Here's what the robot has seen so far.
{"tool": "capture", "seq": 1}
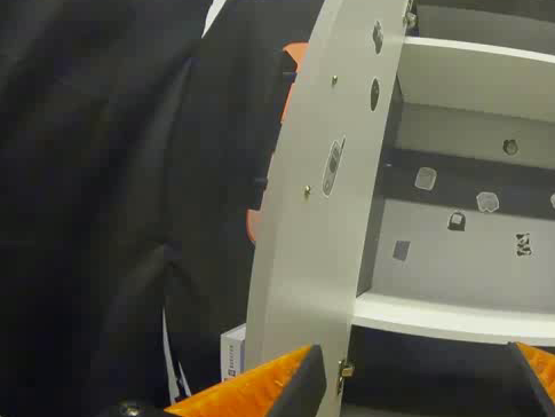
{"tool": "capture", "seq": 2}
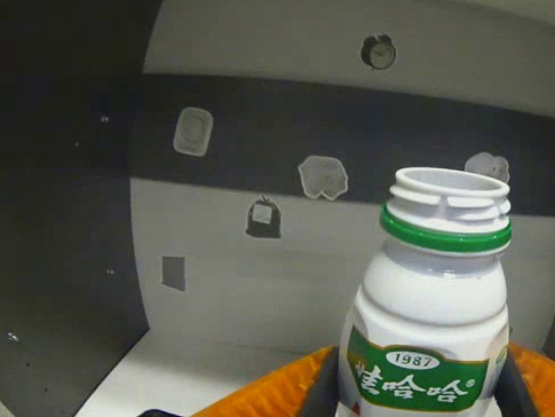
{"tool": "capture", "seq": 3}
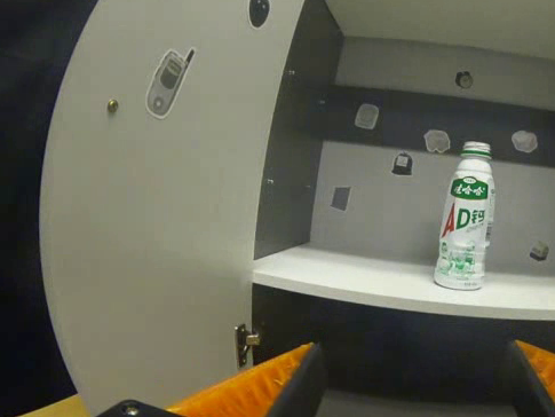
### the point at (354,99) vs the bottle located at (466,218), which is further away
Between the point at (354,99) and the bottle located at (466,218), the more distant from the lens is the point at (354,99).

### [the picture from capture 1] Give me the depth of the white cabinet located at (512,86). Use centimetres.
Seen from the camera, the white cabinet located at (512,86) lies at a depth of 49.5 centimeters.

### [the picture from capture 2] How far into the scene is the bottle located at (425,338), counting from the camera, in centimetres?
The camera's distance to the bottle located at (425,338) comes out to 8.4 centimeters.

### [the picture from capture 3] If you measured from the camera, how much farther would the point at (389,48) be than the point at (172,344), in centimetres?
The difference in camera distance, the point at (389,48) minus the point at (172,344), is 32.7 centimeters.

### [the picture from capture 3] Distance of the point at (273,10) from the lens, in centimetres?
The distance from the camera to the point at (273,10) is 33.2 centimeters.

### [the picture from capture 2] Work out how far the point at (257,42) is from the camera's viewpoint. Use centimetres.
From the lens, the point at (257,42) is about 32.0 centimeters away.

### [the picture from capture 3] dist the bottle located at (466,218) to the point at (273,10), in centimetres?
The distance of the bottle located at (466,218) from the point at (273,10) is about 34.2 centimeters.

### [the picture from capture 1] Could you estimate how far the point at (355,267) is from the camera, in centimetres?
Seen from the camera, the point at (355,267) lies at a depth of 41.9 centimeters.

